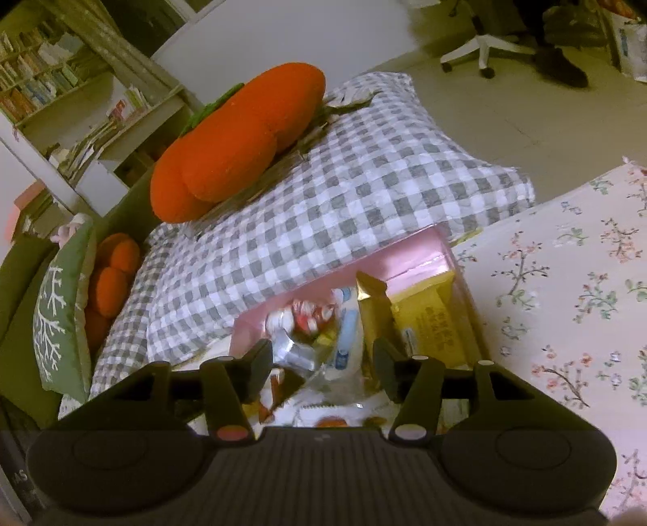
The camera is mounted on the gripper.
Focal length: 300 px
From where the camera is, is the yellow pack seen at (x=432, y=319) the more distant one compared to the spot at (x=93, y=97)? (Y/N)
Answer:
N
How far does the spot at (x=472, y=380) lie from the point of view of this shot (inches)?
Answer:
3.1 inches
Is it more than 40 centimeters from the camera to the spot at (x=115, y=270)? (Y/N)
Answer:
Y
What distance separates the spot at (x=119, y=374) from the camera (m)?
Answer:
0.425 meters
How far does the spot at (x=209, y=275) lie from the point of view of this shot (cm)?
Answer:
39.1 centimeters
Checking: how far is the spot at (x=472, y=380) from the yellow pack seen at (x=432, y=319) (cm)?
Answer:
13.5 centimeters
